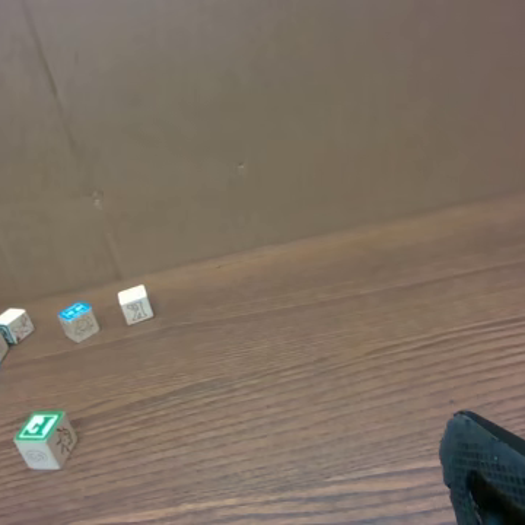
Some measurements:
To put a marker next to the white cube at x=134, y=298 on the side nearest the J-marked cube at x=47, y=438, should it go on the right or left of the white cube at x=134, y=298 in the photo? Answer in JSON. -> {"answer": "left"}
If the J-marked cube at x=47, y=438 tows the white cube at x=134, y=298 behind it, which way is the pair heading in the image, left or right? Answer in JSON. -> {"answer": "left"}
